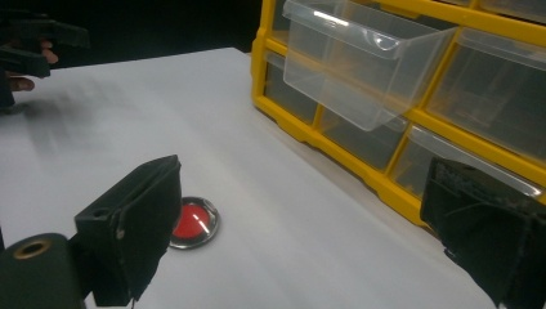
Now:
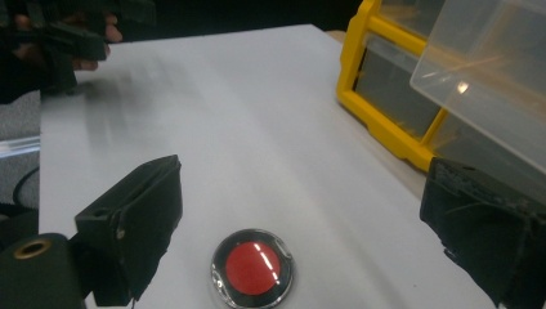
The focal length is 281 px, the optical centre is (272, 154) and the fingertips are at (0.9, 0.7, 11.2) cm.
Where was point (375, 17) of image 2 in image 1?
[269, 39]
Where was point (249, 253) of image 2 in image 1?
[184, 212]
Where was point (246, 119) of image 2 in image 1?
[178, 123]
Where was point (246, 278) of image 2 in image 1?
[182, 228]
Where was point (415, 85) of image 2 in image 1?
[288, 82]
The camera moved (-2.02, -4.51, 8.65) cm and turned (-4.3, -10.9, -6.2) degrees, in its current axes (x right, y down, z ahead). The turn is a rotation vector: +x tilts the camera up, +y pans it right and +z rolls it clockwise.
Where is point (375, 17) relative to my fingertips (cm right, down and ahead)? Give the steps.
In image 1: (269, 39)
Lens distortion: small
Without the rotation = (269, 39) rotated by (4.3, 10.9, 6.2) degrees = (338, 14)
Parallax in x = 338 - 375 = -37 px
Pixels from centre = 338 - 272 = 66 px
Depth = (focal length * move right - pixels from centre * move ahead) / parallax = (281 * (-2.02) - 66 * 8.65) / (-37) = (-567.62 - 570.9) / (-37) = -1138.52 / (-37) = 30.8 cm
Right of the camera = (x - centre x) * depth / focal length = (375 - 272) * 30.8 / 281 = 11.3 cm
Down from the camera = (y - centre y) * depth / focal length = (17 - 154) * 30.8 / 281 = -15.0 cm
Offset = (right, down, depth) - fingertips = (11.3, -15.0, 30.8) - (0.9, 0.7, 11.2) = (10.4, -15.7, 19.6) cm
If I closed now, would that point be between the fingertips? no
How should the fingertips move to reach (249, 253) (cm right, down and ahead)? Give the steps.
In image 1: (184, 212)
Lens distortion: small
Without the rotation = (184, 212) rotated by (4.3, 10.9, 6.2) degrees = (236, 182)
Parallax in y = 182 - 253 = -71 px
Pixels from centre = 182 - 154 = 28 px
Depth = (focal length * move down - pixels from centre * move ahead) / parallax = (281 * (-4.51) - 28 * 8.65) / (-71) = (-1267.31 - 242.2) / (-71) = -1509.51 / (-71) = 21.3 cm
Right of the camera = (x - centre x) * depth / focal length = (249 - 272) * 21.3 / 281 = -1.7 cm
Down from the camera = (y - centre y) * depth / focal length = (253 - 154) * 21.3 / 281 = 7.5 cm
Offset = (right, down, depth) - fingertips = (-1.7, 7.5, 21.3) - (0.9, 0.7, 11.2) = (-2.6, 6.8, 10.1) cm
If I closed now, would that point be between the fingertips? no
